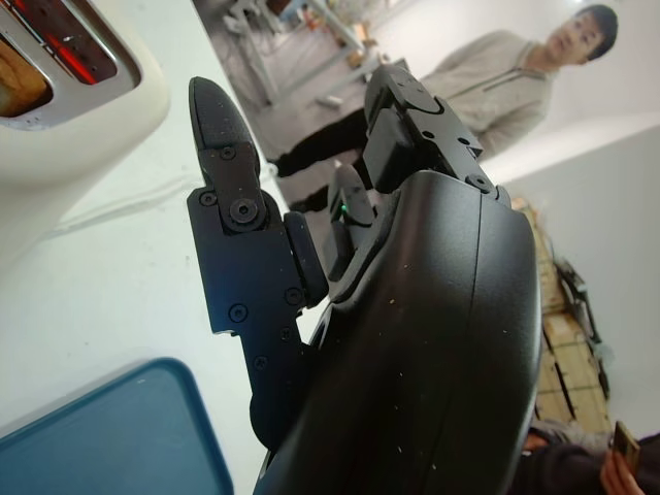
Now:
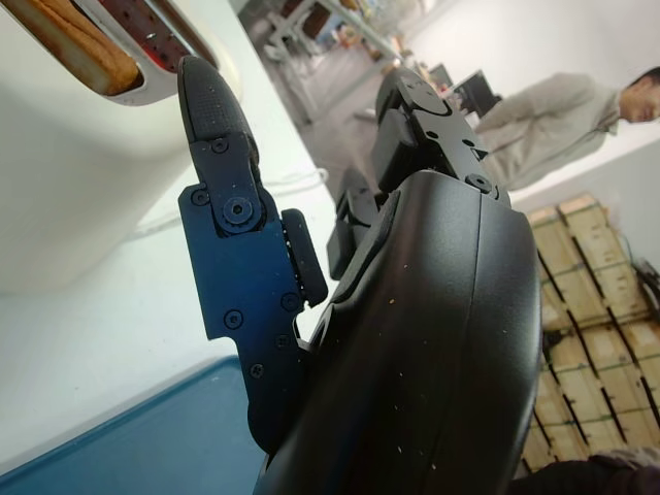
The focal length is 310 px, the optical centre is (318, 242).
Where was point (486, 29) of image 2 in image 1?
[447, 30]
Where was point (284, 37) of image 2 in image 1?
[245, 10]
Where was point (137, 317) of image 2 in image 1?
[55, 320]
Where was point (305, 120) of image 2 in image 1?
[265, 101]
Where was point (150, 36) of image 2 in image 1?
[67, 39]
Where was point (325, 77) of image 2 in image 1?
[288, 58]
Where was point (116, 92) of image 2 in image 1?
[17, 112]
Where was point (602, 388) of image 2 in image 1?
hidden
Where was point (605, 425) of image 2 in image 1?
hidden
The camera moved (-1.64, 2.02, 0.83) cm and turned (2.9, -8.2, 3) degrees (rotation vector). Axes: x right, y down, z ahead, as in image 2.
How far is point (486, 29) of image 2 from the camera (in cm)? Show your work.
In image 1: (447, 30)
Lens distortion: small
With the camera's turn undone = (447, 30) rotated by (-2.9, 8.2, -3) degrees = (485, 31)
Disparity in y = 31 - 29 = 2 px, too small to triangulate
Estimated depth ≈ 308.3 cm
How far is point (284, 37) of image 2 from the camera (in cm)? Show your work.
In image 1: (245, 10)
Lens distortion: small
With the camera's turn undone = (245, 10) rotated by (-2.9, 8.2, -3) degrees = (281, 42)
Disparity in y = 42 - 37 = 5 px, too small to triangulate
Estimated depth ≈ 242.7 cm
